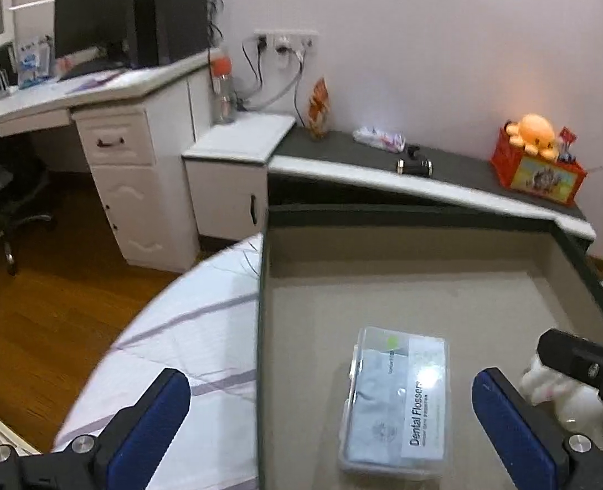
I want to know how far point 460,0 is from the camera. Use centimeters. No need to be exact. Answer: ~84 cm
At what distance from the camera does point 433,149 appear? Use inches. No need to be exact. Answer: ~47 in
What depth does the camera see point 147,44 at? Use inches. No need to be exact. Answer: ~34 in
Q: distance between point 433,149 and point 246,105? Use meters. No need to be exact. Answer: ~0.75 m
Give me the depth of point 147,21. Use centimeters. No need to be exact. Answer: ~81 cm
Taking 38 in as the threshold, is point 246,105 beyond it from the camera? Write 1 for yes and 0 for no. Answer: 1
